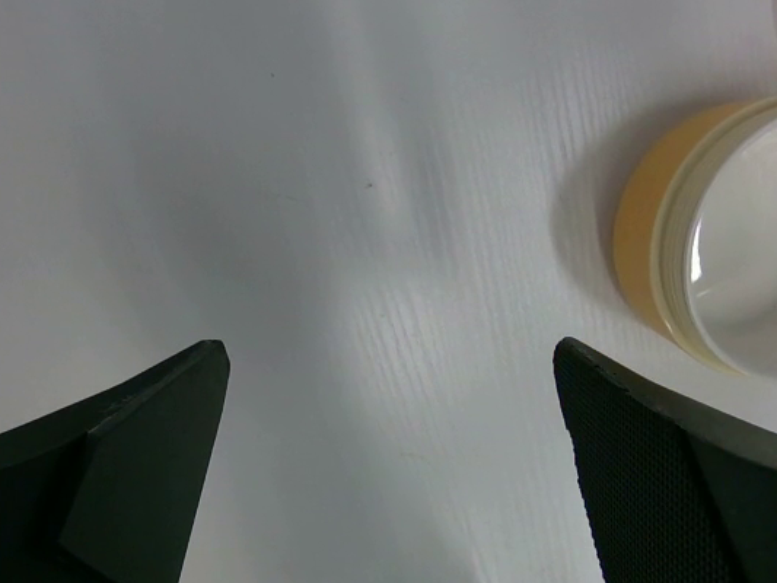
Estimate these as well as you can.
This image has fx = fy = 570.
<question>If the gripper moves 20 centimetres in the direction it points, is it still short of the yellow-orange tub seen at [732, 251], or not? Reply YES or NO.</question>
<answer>NO</answer>
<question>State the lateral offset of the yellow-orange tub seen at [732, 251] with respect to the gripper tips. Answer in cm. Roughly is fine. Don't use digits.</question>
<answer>right by sixteen centimetres</answer>
